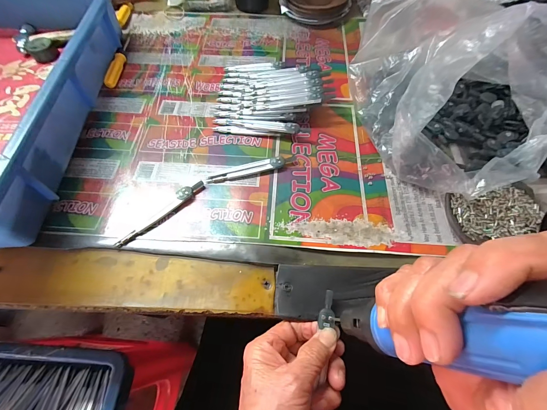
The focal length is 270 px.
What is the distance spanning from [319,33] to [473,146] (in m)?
0.319

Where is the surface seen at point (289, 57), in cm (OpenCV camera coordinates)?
(2.7, -24.7, 44.6)

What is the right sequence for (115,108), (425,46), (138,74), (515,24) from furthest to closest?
(138,74)
(115,108)
(425,46)
(515,24)

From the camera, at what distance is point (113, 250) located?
0.283m

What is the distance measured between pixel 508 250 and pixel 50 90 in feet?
1.298

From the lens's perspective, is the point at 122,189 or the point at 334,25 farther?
the point at 334,25

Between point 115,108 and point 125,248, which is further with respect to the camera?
point 115,108

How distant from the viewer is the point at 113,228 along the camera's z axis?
29.0 centimetres

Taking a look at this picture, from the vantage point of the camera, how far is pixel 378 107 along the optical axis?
0.351 m

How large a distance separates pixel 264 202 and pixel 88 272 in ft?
0.635

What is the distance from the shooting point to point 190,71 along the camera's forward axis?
42.6 centimetres

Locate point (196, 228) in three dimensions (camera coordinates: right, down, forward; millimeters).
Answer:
(-84, 26, 291)

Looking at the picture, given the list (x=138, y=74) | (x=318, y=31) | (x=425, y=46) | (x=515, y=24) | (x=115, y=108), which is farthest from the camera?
(x=318, y=31)

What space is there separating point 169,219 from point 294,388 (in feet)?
0.680

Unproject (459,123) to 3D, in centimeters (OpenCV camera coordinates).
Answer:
(24.8, -10.8, 35.5)

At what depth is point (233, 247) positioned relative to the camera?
0.910ft

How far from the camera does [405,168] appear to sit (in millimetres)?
309

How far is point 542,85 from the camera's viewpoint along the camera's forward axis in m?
0.308

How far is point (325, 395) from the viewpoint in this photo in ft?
0.694

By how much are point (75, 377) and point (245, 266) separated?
0.285 m

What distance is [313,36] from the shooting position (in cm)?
47.4

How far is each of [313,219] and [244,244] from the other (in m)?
0.081
